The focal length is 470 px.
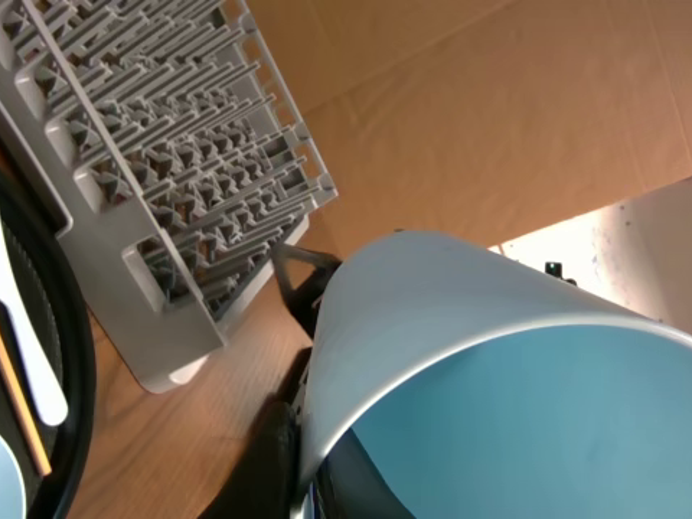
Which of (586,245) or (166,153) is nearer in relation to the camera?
(166,153)

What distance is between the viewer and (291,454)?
0.08 metres

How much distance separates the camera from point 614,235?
11.174 feet

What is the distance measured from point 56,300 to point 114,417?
4.28 inches

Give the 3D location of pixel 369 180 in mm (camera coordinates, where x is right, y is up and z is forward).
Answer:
(46, 161, 969)

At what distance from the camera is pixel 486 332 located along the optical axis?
2.77 inches

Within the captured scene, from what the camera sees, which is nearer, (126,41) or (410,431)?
(410,431)

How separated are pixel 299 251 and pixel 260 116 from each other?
1.472 feet

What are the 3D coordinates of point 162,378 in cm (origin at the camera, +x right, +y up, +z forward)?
(-16.5, -10.6, 40.5)

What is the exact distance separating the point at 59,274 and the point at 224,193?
304mm

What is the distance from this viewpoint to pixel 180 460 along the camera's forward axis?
42.5 centimetres

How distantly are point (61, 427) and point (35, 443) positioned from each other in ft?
0.08

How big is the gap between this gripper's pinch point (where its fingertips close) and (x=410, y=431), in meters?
0.06

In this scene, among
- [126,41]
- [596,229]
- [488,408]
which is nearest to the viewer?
[488,408]

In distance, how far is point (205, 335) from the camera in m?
0.38

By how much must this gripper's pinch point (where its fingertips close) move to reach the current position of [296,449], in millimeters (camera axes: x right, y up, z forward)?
(1, 1, -15)

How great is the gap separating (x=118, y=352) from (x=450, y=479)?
13.93 inches

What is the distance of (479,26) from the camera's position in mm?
848

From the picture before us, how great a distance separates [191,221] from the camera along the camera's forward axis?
53.4 centimetres

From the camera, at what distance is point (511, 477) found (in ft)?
0.41

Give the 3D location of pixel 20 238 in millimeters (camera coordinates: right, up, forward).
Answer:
(-251, 16, 339)

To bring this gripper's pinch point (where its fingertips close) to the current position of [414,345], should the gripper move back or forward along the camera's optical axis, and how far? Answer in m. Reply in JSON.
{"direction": "back", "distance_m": 0.019}

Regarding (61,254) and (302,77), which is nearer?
(61,254)

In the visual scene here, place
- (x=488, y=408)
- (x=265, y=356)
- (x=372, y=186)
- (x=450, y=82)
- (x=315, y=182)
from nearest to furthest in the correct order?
(x=488, y=408), (x=265, y=356), (x=315, y=182), (x=450, y=82), (x=372, y=186)

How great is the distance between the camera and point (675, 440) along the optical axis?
96 millimetres

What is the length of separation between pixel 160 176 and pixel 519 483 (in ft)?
1.65

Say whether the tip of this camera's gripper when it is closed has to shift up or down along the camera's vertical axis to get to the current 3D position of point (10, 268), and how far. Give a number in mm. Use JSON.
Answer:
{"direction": "up", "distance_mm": 27}
